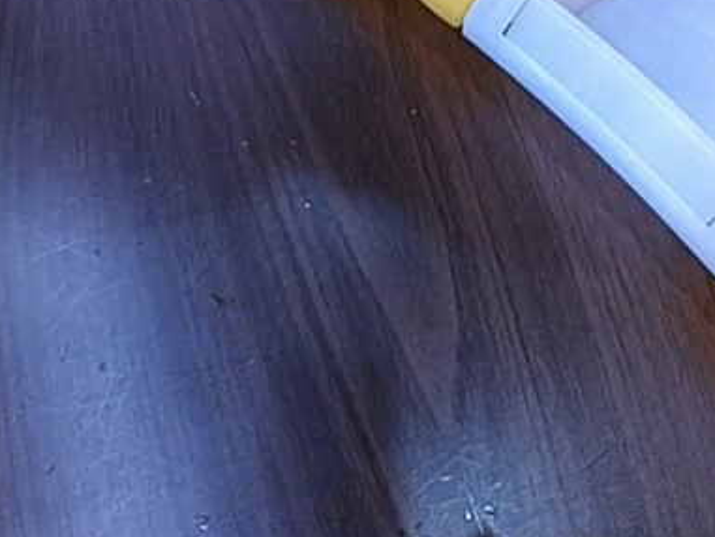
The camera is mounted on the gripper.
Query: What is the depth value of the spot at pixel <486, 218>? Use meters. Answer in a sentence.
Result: The z-distance from the camera to the spot at pixel <486, 218> is 0.213 m.
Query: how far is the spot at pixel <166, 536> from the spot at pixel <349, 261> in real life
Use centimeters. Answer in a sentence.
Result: The Euclidean distance from the spot at pixel <349, 261> to the spot at pixel <166, 536> measures 10.9 cm.
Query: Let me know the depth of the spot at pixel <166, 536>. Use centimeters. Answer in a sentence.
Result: The camera is separated from the spot at pixel <166, 536> by 18.7 cm.
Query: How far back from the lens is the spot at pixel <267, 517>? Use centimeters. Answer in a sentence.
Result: Relative to the camera, the spot at pixel <267, 517> sits at a depth of 18.7 cm.
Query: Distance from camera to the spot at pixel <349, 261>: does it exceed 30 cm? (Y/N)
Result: N
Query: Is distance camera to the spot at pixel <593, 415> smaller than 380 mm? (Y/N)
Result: Y
